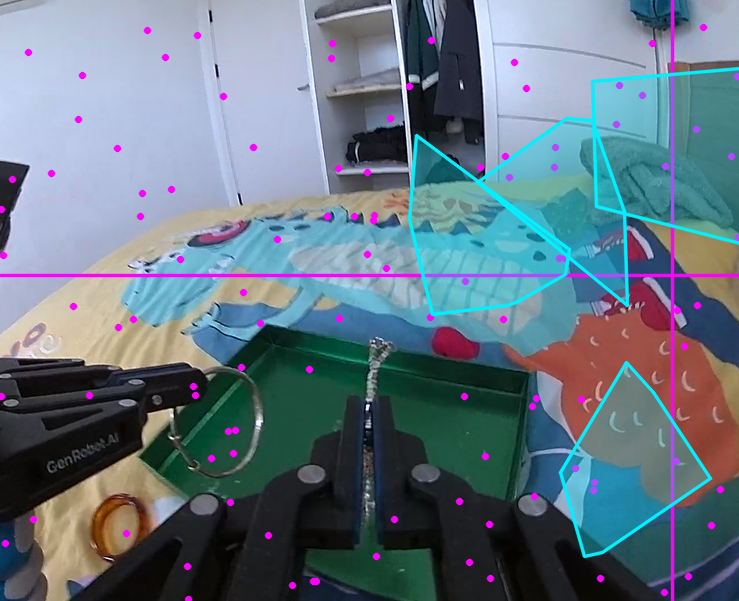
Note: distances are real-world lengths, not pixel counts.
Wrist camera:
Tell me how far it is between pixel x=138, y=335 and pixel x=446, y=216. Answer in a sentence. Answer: It comes to 64 centimeters.
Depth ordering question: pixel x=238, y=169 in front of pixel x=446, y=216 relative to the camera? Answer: No.
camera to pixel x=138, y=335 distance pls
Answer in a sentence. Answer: Pixel x=138, y=335 sits about 46 centimeters away.
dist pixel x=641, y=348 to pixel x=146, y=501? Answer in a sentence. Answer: I'd say 51 centimeters.
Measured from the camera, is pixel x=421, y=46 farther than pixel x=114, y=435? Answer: Yes.
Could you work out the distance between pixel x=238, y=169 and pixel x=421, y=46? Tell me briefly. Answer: About 161 centimeters, straight-line.
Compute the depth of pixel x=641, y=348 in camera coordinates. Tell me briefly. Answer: Roughly 28 centimeters.
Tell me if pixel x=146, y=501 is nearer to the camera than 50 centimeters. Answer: Yes.
